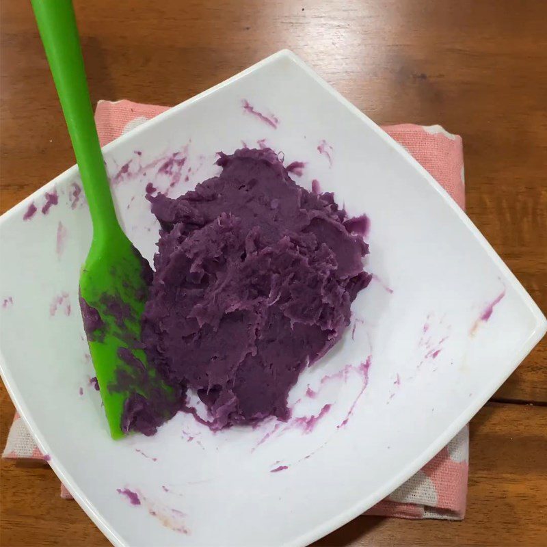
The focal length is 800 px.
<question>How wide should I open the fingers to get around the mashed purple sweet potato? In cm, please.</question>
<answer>About 10.0 centimeters.</answer>
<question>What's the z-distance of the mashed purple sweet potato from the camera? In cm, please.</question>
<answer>39.5 centimeters.</answer>
